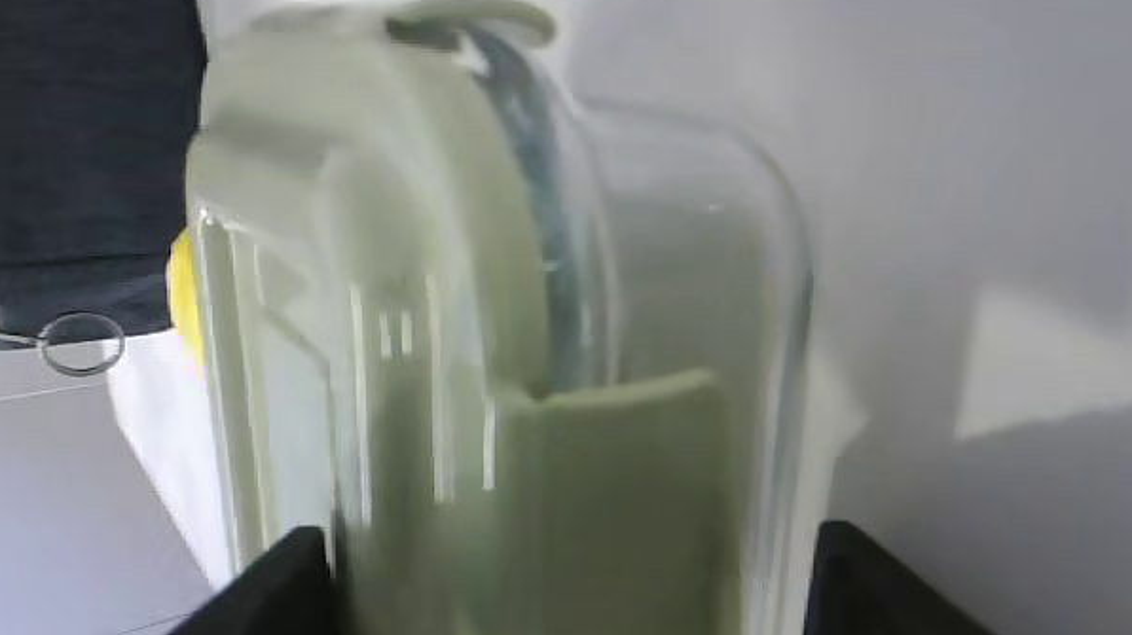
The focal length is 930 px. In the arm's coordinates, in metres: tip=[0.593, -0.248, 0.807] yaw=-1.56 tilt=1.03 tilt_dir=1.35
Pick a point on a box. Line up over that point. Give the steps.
Box: at (516, 539)
Spot straight below the gripper: (569, 587)
Offset right in the picture ≈ 0.023 m, ignoring height (the point only appears left of the landing spot because of the viewpoint)
Offset up in the picture ≈ 0.019 m
Picture right, in the arm's axes = (cos(yaw), sin(yaw)) = (cos(-1.56), sin(-1.56)) = (0.011, -1.000)
Picture up, in the arm's axes = (-sin(yaw), cos(yaw)) = (1.000, 0.011)
Move = offset right × picture right + offset up × picture up = 0.023 × (0.011, -1.000) + 0.019 × (1.000, 0.011) = (0.019, -0.023) m
Target = tip + move = (0.593, -0.248) + (0.019, -0.023) = (0.612, -0.271) m
Length of the move = √(0.019² + (-0.023)²) = 0.030 m
Lined up already (within 0.02 m)? 0.030 ≥ 0.02, so no
